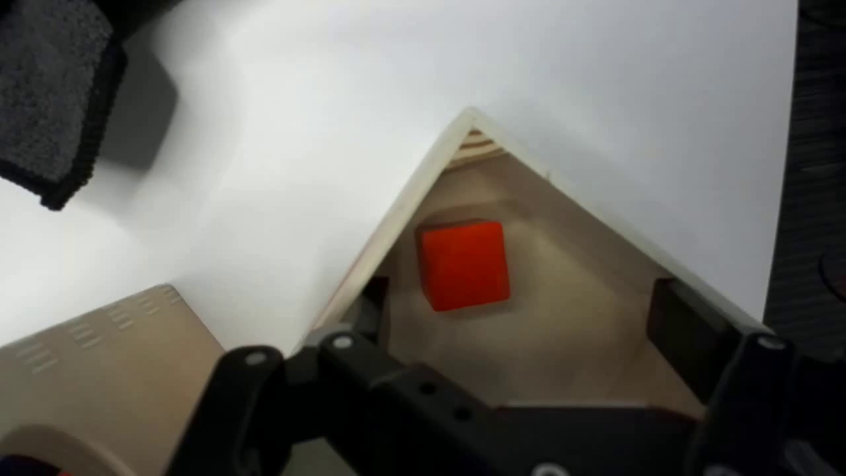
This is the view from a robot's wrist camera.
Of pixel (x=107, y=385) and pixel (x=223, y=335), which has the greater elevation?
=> pixel (x=107, y=385)
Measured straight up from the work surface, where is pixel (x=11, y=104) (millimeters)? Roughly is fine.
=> 33 mm
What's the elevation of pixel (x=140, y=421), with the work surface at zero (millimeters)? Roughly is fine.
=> 68 mm
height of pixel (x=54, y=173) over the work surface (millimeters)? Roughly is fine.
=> 37 mm
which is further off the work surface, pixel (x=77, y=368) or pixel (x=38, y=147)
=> pixel (x=77, y=368)
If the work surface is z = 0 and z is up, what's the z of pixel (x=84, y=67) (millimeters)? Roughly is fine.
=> 42 mm
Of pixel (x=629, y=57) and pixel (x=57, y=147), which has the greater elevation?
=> pixel (x=57, y=147)
